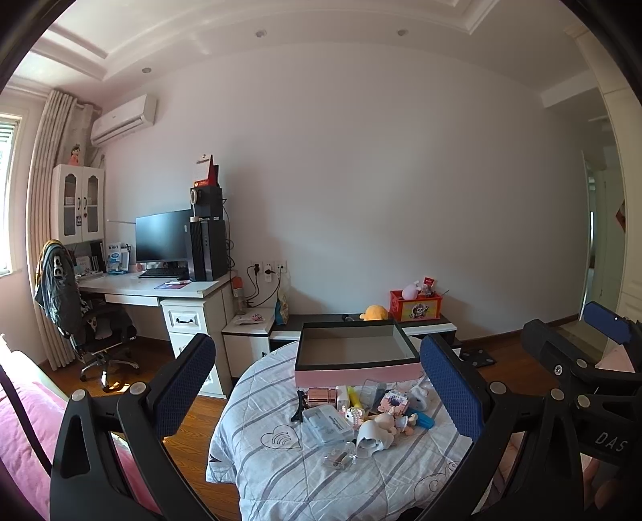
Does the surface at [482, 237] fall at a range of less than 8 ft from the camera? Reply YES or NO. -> YES.
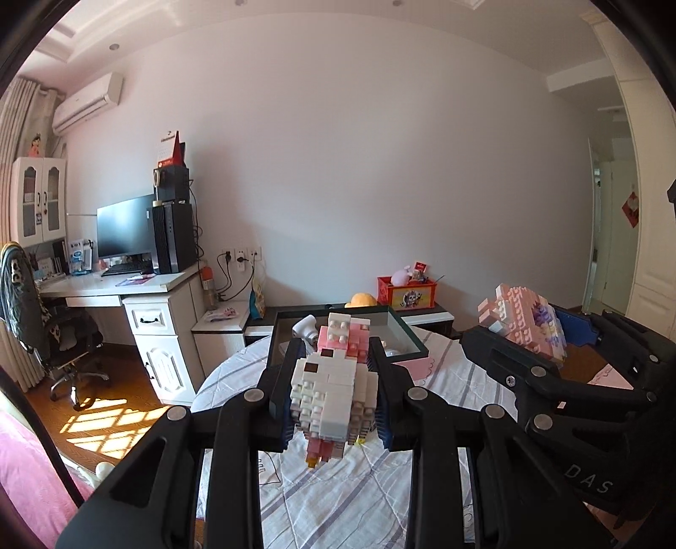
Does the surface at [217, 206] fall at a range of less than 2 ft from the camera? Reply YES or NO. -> NO.
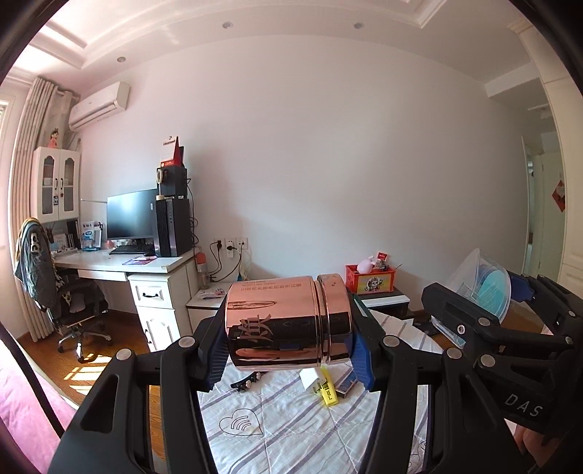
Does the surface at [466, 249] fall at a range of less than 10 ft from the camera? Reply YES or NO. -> YES.
